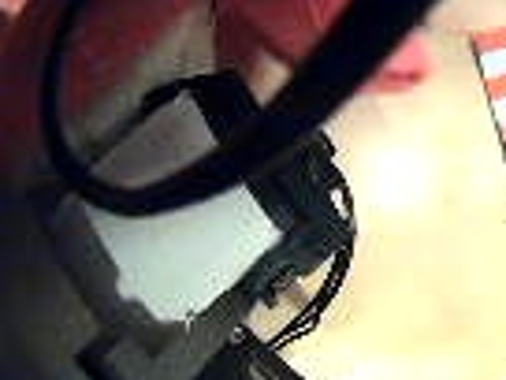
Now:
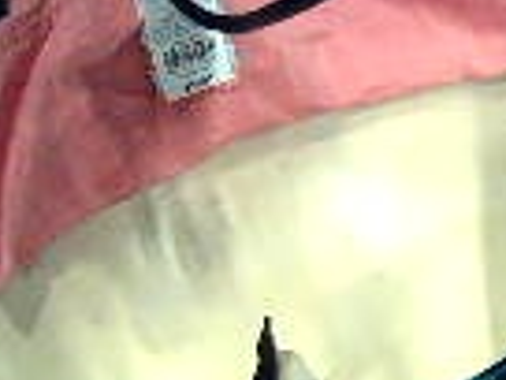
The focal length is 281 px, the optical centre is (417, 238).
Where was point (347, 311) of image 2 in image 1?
[406, 259]
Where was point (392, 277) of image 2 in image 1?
[474, 208]
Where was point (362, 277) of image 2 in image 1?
[431, 205]
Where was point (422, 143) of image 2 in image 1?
out of view
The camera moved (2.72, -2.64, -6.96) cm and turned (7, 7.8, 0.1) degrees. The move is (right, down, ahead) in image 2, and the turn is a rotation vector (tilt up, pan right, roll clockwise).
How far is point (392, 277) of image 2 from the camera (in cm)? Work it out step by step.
Match in image 1: (474, 208)
Lens distortion: small
With the camera's turn undone = (474, 208) rotated by (-7, -7.8, -0.1) degrees = (435, 243)
Parallax in x = 435 - 392 = 43 px
Pixels from centre = 435 - 417 = 18 px
Depth = (focal length × move right - pixels from centre × move ahead) / parallax = (281 × 2.72 - 18 × (-6.96)) / 43 = (764.32 - (-125.28)) / 43 = 889.6 / 43 = 20.7 cm
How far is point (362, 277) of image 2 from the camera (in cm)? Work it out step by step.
Match in image 1: (431, 205)
Lens distortion: small
With the camera's turn undone = (431, 205) rotated by (-7, -7.8, -0.1) degrees = (393, 240)
Parallax in y = 240 - 277 = -37 px
Pixels from centre = 240 - 238 = 2 px
Depth = (focal length × move down - pixels from centre × move ahead) / parallax = (281 × (-2.64) - 2 × (-6.96)) / (-37) = (-741.84 - (-13.92)) / (-37) = -727.92 / (-37) = 19.7 cm
